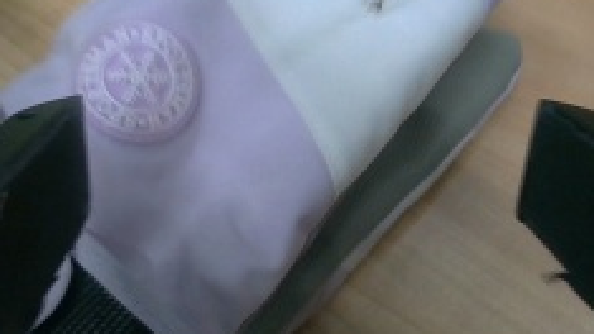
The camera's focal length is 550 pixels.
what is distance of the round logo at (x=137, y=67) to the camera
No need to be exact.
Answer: Roughly 13 centimeters.
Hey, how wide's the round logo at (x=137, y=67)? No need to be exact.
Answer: Close to 3 centimeters.
